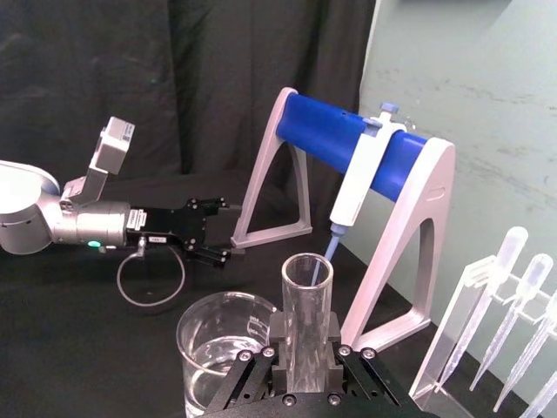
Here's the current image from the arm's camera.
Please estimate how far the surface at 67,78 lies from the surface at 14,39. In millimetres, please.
99 mm
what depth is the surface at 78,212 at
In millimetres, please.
402 mm
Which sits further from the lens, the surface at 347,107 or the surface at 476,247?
the surface at 347,107
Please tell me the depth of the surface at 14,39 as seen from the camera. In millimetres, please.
636 mm
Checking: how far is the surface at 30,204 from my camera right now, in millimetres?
376 mm
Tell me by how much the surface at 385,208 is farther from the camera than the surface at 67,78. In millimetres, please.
261 mm
